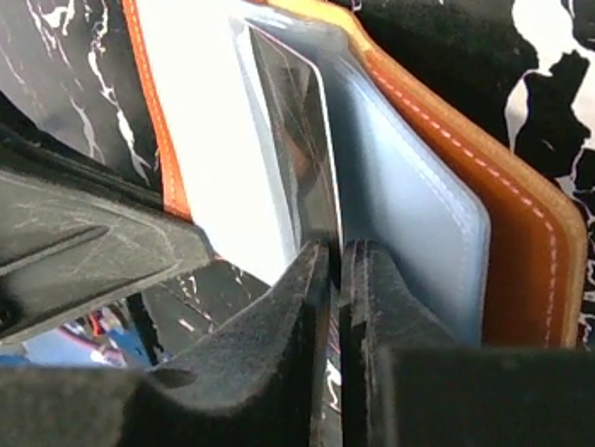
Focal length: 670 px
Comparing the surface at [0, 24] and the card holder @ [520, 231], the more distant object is the surface at [0, 24].
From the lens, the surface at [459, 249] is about 11.9cm away.
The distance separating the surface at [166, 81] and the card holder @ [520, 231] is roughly 11.4cm.
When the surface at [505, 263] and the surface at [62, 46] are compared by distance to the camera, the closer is the surface at [505, 263].
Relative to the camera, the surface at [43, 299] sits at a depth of 23.8cm.
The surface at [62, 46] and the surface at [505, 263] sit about 19.7cm from each other.
